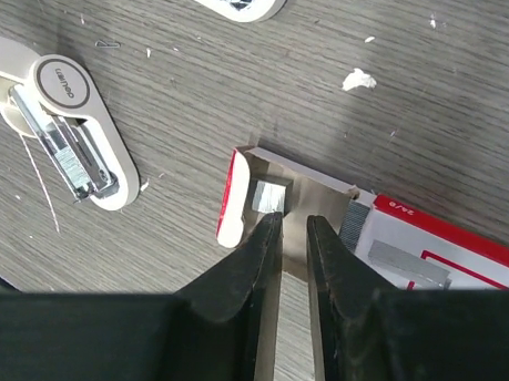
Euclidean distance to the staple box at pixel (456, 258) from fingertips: 2.1 inches
